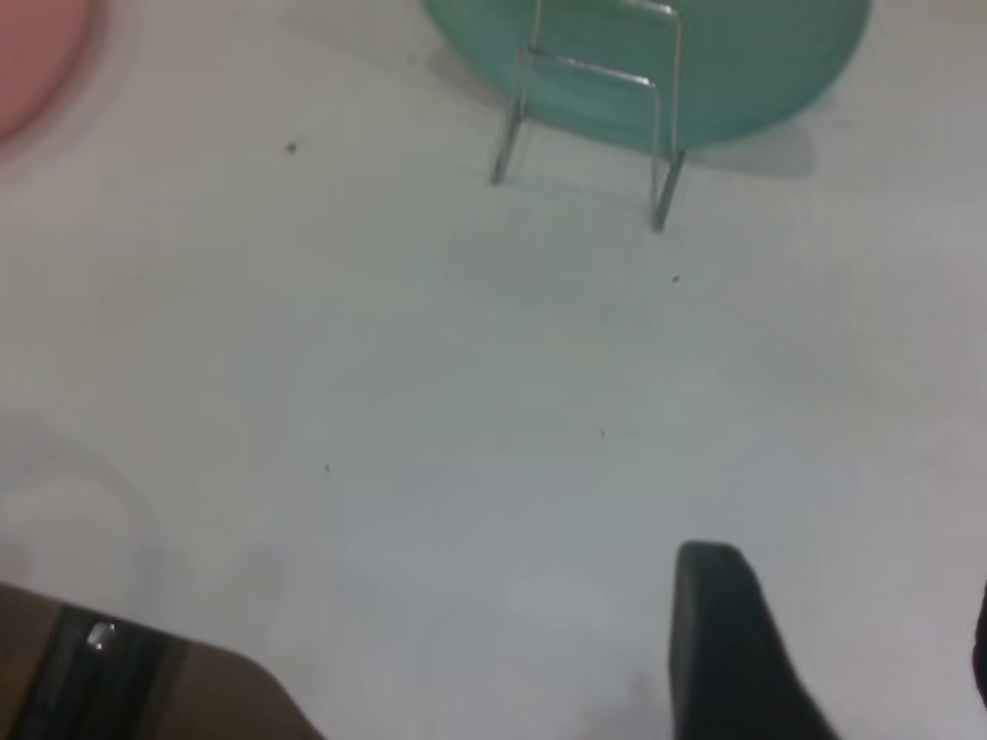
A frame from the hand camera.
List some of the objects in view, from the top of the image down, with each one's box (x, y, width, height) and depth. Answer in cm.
green plate: [424, 0, 447, 150], 42.6 cm
metal wire stand: [490, 0, 195, 231], 46.8 cm

